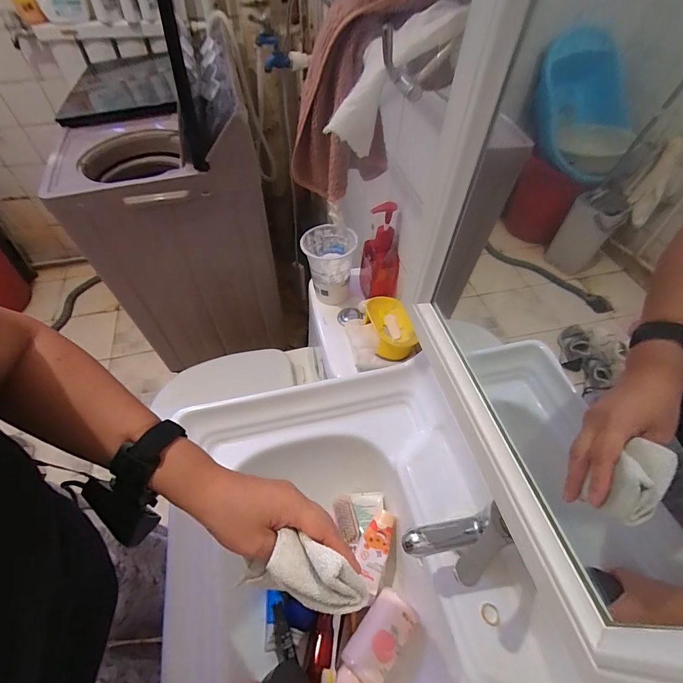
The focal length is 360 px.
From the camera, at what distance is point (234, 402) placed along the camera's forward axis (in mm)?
625

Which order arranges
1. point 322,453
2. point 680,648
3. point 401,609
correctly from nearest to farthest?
point 680,648 < point 401,609 < point 322,453

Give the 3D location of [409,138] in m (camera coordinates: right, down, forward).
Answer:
(0.127, -0.380, 0.677)

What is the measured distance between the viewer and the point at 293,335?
1693 mm

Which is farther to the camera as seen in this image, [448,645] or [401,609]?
[401,609]

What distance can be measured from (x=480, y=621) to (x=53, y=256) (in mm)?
2727

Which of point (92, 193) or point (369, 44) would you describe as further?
point (92, 193)

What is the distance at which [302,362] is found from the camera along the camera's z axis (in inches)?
46.91

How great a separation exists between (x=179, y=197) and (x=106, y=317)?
131.5cm

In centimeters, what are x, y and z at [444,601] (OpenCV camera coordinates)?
(14.0, 35.4, 48.9)

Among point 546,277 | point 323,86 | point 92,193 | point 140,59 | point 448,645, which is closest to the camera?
point 323,86

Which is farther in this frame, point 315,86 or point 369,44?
point 315,86

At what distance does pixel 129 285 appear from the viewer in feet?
3.610

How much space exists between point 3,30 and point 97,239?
50.33 inches

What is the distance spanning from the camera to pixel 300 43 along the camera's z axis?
113.9 centimetres

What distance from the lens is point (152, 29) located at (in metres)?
1.411

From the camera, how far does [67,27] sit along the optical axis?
4.517 feet

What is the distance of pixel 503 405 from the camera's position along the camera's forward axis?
0.699m

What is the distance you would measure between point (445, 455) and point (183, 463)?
0.418 m

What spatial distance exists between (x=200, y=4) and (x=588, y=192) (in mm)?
1921

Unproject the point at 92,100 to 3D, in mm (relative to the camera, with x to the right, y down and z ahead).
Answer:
(-1107, -1070, 1570)

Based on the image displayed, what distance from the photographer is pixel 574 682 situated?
42.2 cm

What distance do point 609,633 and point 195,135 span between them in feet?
3.798
